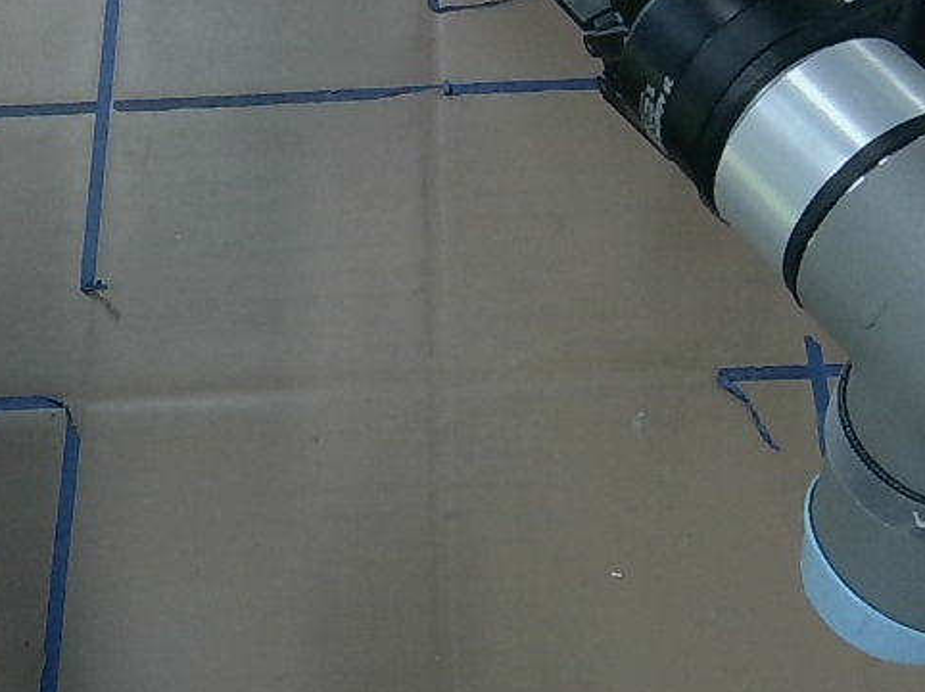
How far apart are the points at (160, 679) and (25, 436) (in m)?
0.20
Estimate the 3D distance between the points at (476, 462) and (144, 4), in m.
0.46
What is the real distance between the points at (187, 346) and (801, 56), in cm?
56.8
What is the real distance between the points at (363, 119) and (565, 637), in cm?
40.7
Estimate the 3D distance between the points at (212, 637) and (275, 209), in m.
0.31
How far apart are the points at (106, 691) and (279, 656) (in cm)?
10.6
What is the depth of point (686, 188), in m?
0.94
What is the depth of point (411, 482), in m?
0.86
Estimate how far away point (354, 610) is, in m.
0.83
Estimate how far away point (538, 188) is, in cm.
94.6
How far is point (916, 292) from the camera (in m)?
0.37
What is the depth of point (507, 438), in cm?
86.8
